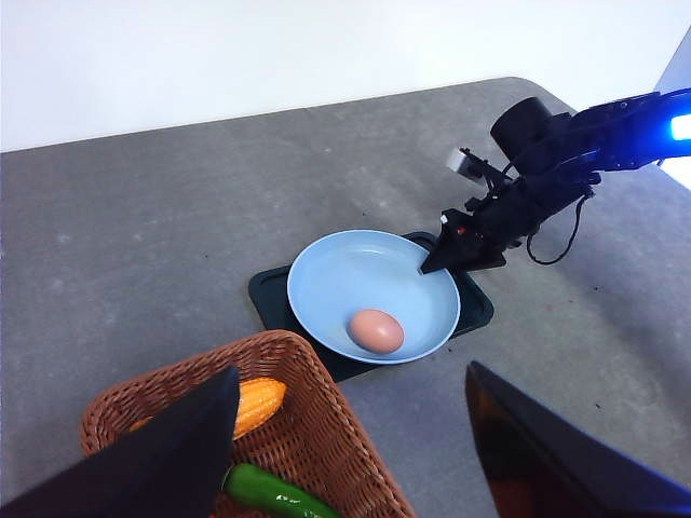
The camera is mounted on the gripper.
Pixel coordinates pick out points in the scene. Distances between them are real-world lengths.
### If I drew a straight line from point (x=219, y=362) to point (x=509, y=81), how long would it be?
970 mm

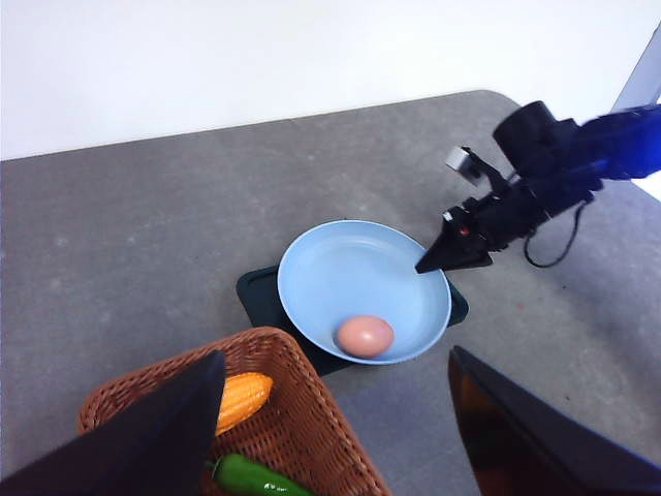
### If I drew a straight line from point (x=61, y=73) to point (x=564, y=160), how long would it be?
666 mm

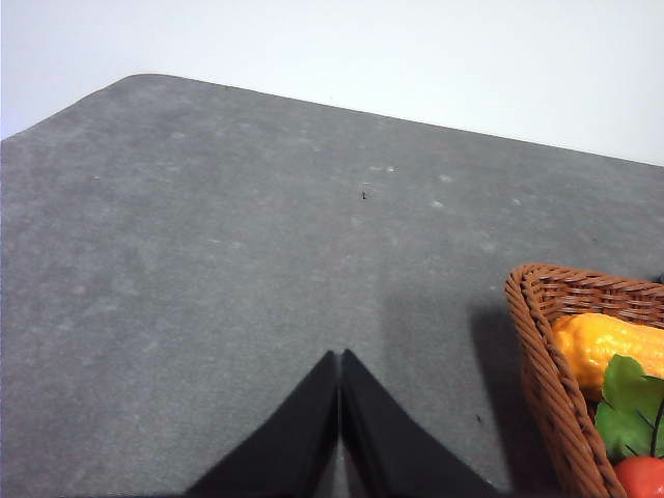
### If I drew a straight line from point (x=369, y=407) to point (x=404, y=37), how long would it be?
671 mm

